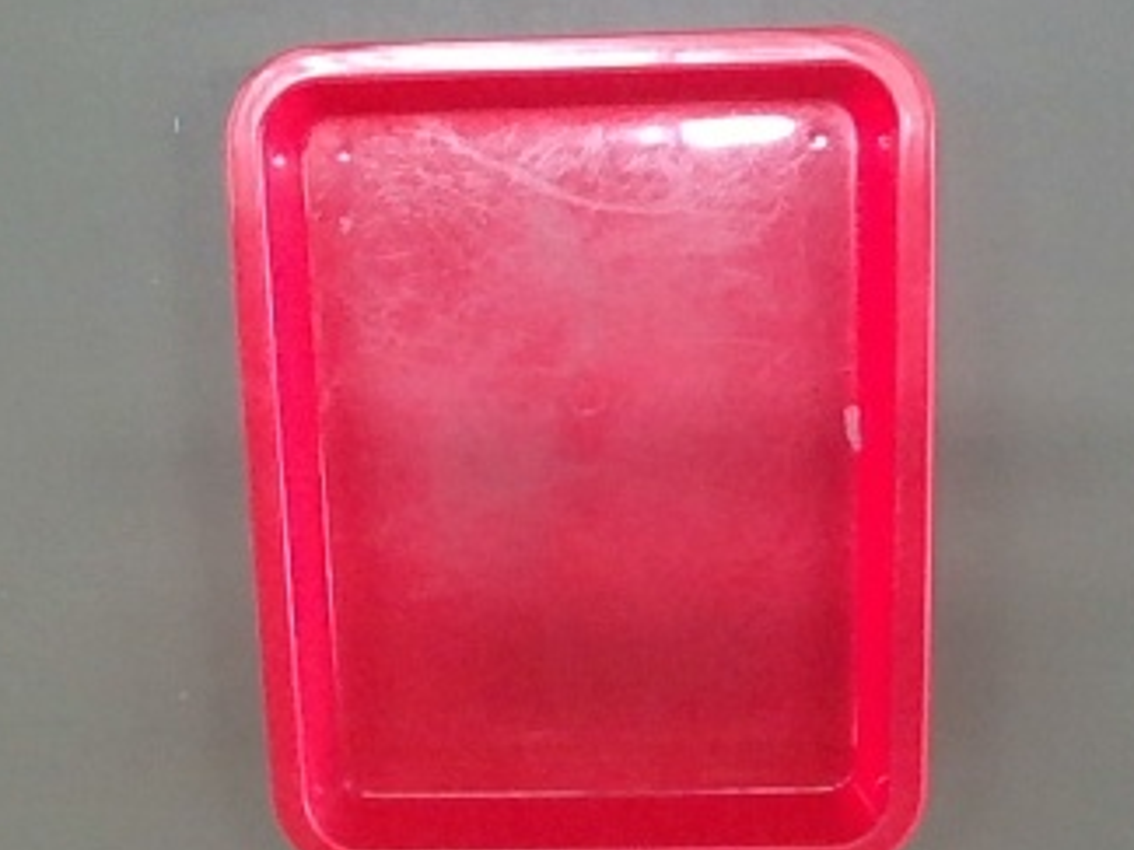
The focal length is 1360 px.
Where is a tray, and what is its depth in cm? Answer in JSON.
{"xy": [582, 295], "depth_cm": 54.5}
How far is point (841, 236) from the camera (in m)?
0.537
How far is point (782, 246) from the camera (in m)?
0.539
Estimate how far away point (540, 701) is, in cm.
57.3
